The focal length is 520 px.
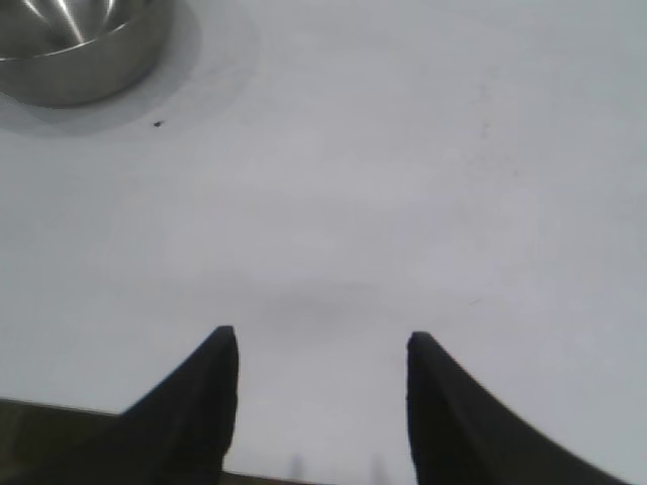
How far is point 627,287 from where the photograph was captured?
34.7 cm

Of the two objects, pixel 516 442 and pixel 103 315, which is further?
pixel 103 315

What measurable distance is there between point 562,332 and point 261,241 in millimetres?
209

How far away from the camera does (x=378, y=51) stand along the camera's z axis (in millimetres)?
475

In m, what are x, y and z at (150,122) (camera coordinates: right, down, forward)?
(-0.148, -0.091, 0.436)

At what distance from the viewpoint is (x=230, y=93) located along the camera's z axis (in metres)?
0.452

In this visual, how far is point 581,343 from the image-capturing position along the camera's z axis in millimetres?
328

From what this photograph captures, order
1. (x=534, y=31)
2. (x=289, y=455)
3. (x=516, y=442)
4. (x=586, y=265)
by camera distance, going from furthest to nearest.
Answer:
(x=534, y=31)
(x=586, y=265)
(x=289, y=455)
(x=516, y=442)

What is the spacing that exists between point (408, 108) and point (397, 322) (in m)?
0.192

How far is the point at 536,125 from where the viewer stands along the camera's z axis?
1.389ft

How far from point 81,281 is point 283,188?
15.6 centimetres

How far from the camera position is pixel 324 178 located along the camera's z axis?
401mm

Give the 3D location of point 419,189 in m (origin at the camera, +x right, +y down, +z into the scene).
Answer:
(0.070, -0.032, 0.393)

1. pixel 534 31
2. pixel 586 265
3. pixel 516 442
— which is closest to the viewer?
pixel 516 442

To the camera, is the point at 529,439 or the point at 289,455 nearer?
the point at 529,439

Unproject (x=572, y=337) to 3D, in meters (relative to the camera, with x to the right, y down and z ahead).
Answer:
(0.155, 0.067, 0.330)

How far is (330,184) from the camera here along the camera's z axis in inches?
15.64

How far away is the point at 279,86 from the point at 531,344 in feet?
0.952

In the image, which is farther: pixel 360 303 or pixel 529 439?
pixel 360 303

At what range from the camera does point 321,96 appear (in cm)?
44.8

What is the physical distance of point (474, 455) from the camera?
0.246ft

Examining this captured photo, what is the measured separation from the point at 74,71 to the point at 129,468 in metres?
0.408

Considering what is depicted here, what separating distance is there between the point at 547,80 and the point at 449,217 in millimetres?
172
